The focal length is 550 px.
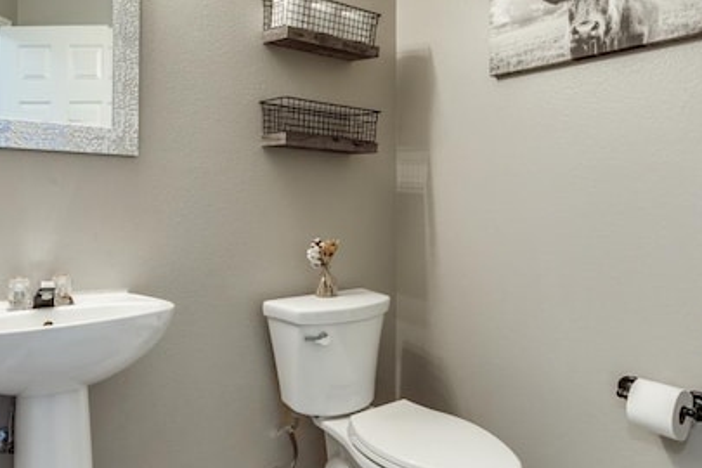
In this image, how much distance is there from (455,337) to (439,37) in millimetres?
1090

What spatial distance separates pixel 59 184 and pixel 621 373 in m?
1.62

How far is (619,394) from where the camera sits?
1.61m

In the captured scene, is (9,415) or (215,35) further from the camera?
(215,35)

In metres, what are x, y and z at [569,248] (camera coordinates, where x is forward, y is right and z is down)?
(1.73, 0.63, 0.04)

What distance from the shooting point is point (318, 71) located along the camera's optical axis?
1937 mm

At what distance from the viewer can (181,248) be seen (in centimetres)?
162

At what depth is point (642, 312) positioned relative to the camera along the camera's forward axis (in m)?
1.60

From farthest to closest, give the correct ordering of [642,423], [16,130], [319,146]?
1. [319,146]
2. [642,423]
3. [16,130]

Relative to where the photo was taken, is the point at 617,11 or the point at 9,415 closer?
the point at 9,415

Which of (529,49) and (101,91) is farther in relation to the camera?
(529,49)

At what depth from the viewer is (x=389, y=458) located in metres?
1.44

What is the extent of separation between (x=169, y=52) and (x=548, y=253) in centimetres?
131

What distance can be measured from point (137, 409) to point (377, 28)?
1.59 meters

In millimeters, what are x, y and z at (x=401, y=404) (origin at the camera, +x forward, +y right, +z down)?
(1794, 147, 534)

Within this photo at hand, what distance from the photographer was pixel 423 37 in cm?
208

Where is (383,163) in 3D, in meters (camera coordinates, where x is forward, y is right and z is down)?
(2.16, 0.12, -0.28)

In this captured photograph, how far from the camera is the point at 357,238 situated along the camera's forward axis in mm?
2098

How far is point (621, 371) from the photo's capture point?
1.64 meters

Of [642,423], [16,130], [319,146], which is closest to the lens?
[16,130]

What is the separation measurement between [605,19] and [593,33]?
4 centimetres

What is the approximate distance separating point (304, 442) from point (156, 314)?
1.00m

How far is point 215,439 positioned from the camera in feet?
5.71
